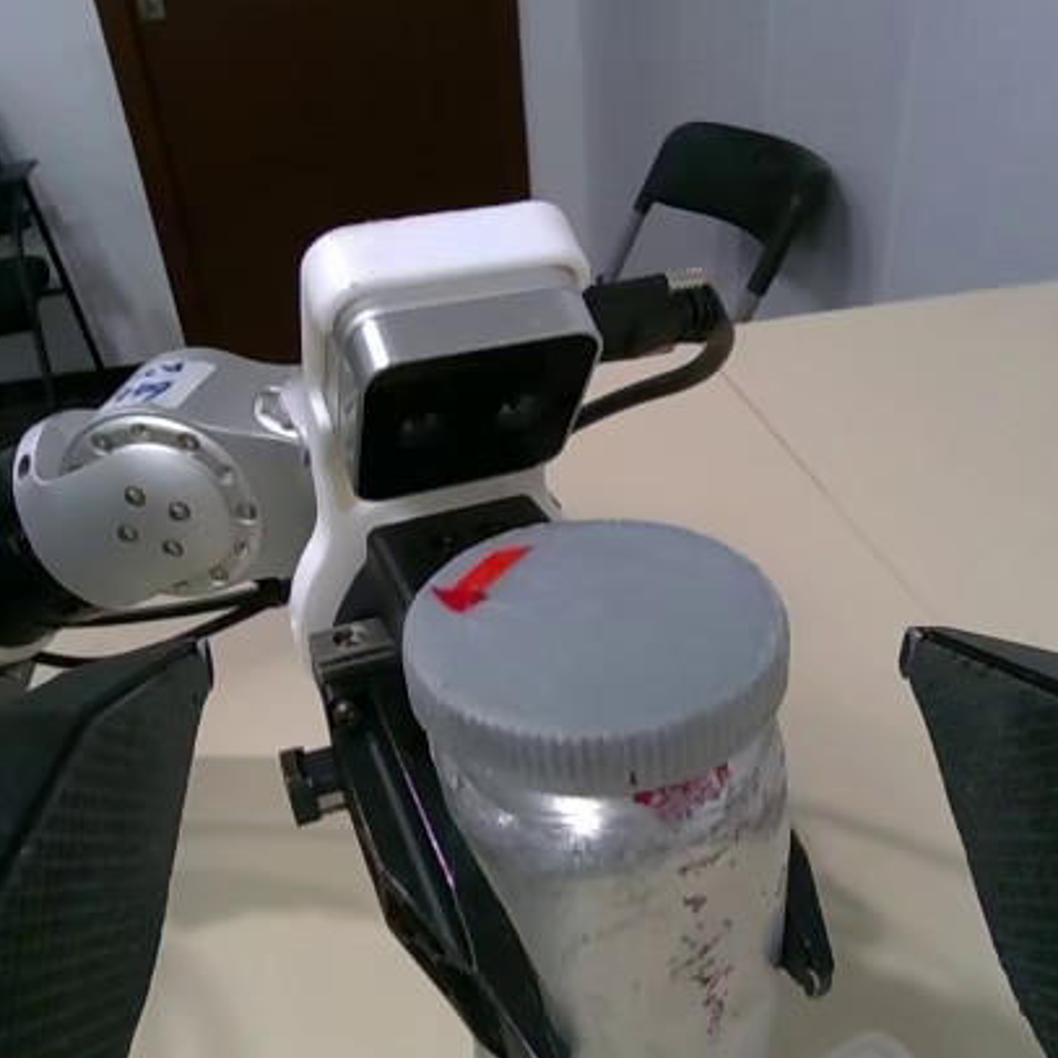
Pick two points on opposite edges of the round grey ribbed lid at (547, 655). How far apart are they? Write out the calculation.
Real size ≈ 4.6 cm
Edges: (404, 655), (786, 655)
Apparent size = 786 − 404 = 382 px
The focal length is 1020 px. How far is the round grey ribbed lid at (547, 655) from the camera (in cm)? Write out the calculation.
Distance = focal length × real size ÷ apparent size = 1020 × 4.6 ÷ 382 = 12.3 cm
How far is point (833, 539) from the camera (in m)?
0.511
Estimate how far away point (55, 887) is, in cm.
6.8
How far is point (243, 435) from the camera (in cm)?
25.7
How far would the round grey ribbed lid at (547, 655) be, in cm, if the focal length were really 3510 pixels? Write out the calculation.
Distance = focal length × real size ÷ apparent size = 3510 × 4.6 ÷ 382 = 42.3 cm
